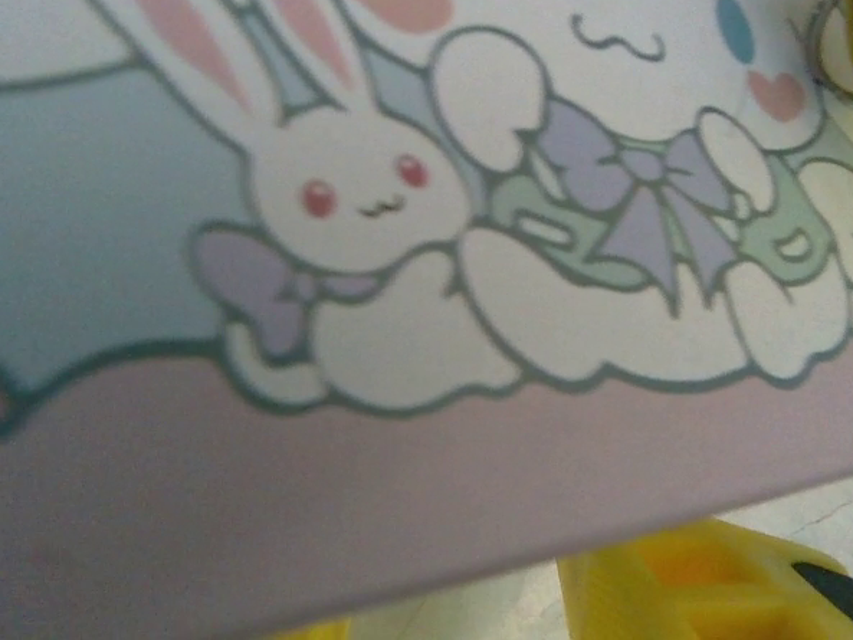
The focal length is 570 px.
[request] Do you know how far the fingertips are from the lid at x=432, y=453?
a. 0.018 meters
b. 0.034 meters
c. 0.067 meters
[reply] c.
